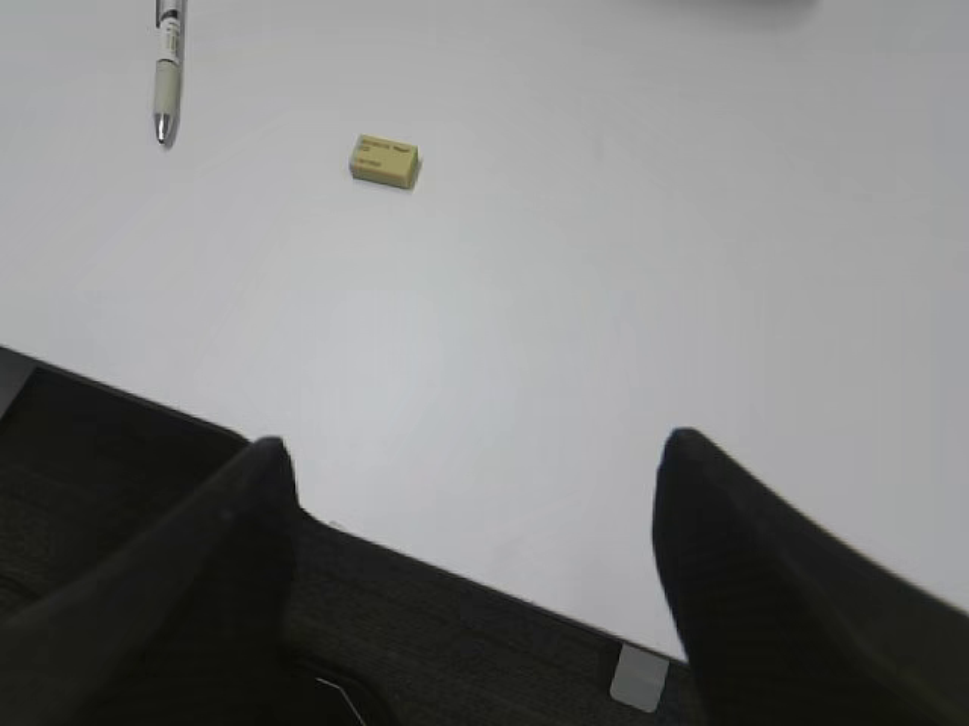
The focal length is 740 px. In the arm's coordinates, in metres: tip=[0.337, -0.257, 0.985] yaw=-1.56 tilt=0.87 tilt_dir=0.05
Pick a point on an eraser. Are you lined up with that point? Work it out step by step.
Eraser: pixel (382, 159)
Where the gripper would land if lowered vertically: (499, 667)
Error right in the picture: about -0.053 m
Error up in the picture: about 0.220 m
Picture right, in the arm's axes = (cos(yaw), sin(yaw)) = (cos(-1.56), sin(-1.56)) = (0.011, -1.000)
Picture up, in the arm's axes = (-sin(yaw), cos(yaw)) = (1.000, 0.011)
Move = error right * picture right + error up * picture up = -0.053 * (0.011, -1.000) + 0.220 * (1.000, 0.011) = (0.219, 0.055) m
Target = tip + move = (0.337, -0.257) + (0.219, 0.055) = (0.556, -0.202) m
Length of the move = sqrt(0.219^2 + 0.055^2) = 0.226 m
Lined up (within 0.02 m)? 0.226 >= 0.02, so no
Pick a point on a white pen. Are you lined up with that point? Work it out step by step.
White pen: pixel (162, 21)
Where the gripper would land if lowered vertically: (499, 667)
Error right in the picture: about -0.183 m
Error up in the picture: about 0.321 m
Picture right, in the arm's axes = (cos(yaw), sin(yaw)) = (cos(-1.56), sin(-1.56)) = (0.011, -1.000)
Picture up, in the arm's axes = (-sin(yaw), cos(yaw)) = (1.000, 0.011)
Move = error right * picture right + error up * picture up = -0.183 * (0.011, -1.000) + 0.321 * (1.000, 0.011) = (0.319, 0.187) m
Target = tip + move = (0.337, -0.257) + (0.319, 0.187) = (0.656, -0.070) m
Length of the move = sqrt(0.319^2 + 0.187^2) = 0.370 m
Lined up (within 0.02 m)? 0.370 >= 0.02, so no
